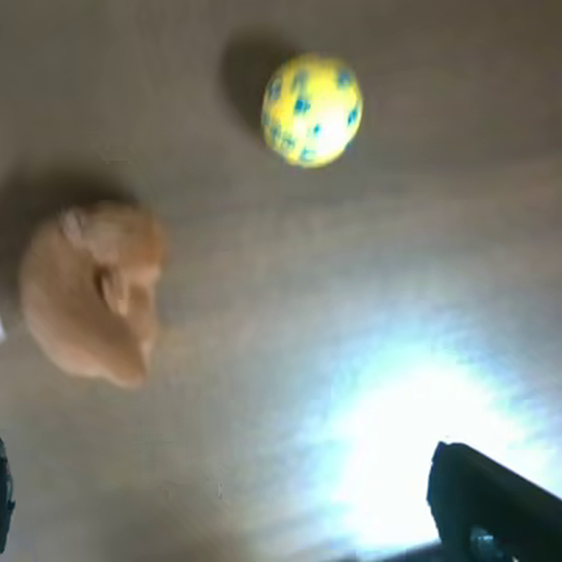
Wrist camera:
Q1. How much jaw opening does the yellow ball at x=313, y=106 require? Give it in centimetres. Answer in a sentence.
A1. The physical width of the yellow ball at x=313, y=106 comes out to 6.1 centimetres.

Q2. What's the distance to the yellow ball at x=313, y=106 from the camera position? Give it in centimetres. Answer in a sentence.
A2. The distance from the camera to the yellow ball at x=313, y=106 is 30.6 centimetres.

